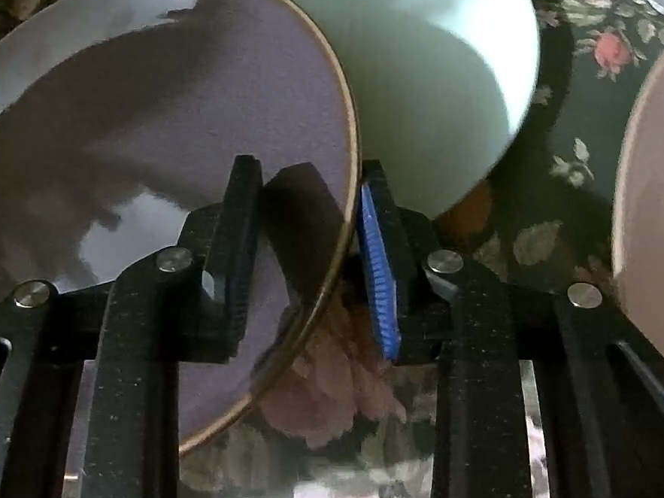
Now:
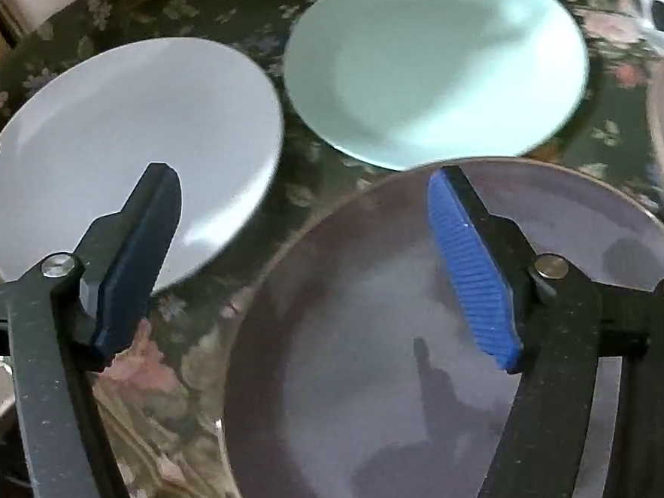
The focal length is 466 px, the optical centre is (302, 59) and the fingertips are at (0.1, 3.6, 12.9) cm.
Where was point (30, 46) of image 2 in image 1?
out of view
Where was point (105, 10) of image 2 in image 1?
out of view
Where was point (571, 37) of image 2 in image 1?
[518, 2]
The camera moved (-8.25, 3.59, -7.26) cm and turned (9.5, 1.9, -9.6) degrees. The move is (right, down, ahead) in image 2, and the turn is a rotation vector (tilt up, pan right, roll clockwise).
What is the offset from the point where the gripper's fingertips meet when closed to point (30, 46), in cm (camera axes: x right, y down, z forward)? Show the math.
Same point in image 1: out of view, so can't triangulate
Estimated depth: about 29.5 cm
Right of the camera: about -19.6 cm
Down from the camera: about -1.0 cm
Offset = (right, down, depth) - fingertips = (-19.6, -1.0, 29.5) - (0.1, 3.6, 12.9) = (-19.7, -4.6, 16.6) cm
Between the fingers? no
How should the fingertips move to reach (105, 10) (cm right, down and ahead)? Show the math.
Same point in image 1: out of view, so can't triangulate
Estimated depth: about 33.7 cm
Right of the camera: about -15.2 cm
Down from the camera: about -3.9 cm
Offset = (right, down, depth) - fingertips = (-15.2, -3.9, 33.7) - (0.1, 3.6, 12.9) = (-15.3, -7.5, 20.8) cm
Between the fingers? no
